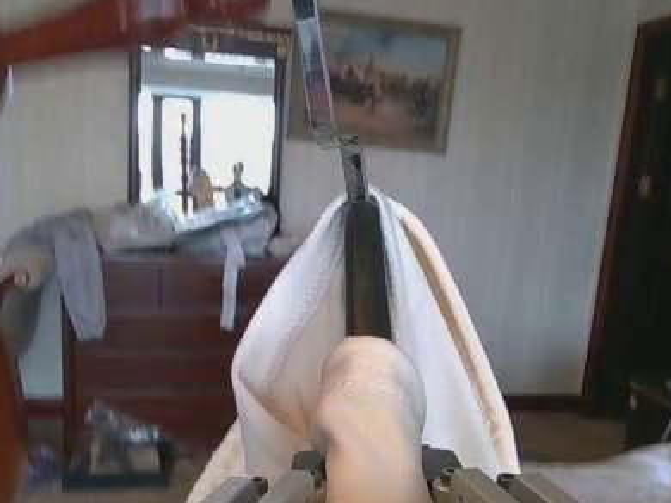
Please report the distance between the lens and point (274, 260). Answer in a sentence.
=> That's 2.96 m.
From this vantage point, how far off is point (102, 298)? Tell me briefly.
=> Roughly 2.76 m.
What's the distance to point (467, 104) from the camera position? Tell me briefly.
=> Somewhere near 3.50 m.
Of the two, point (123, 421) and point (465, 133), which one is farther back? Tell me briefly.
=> Point (465, 133).
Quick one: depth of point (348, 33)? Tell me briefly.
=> Somewhere near 3.33 m.
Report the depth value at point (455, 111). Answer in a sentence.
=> It's roughly 3.49 m from the lens.
